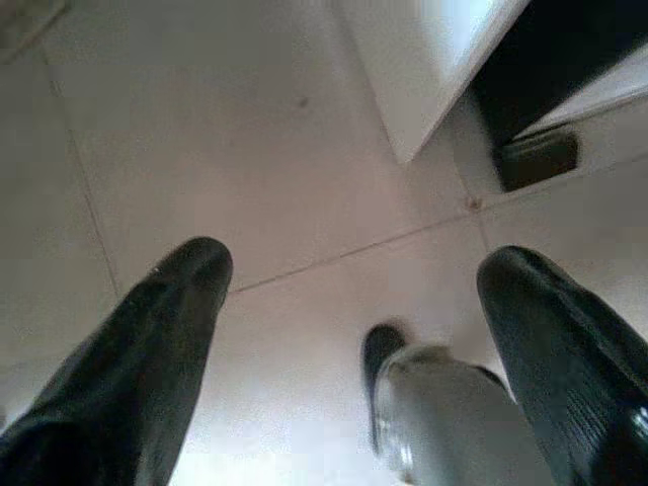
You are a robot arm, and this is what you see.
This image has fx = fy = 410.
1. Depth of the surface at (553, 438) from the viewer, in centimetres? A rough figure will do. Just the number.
7
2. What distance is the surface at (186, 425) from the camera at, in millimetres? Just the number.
78
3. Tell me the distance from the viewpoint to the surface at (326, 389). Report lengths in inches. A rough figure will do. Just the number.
24
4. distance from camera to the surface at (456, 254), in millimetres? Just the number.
606
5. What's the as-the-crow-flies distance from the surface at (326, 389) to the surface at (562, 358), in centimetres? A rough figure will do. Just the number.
58
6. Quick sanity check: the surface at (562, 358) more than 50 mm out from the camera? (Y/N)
Y
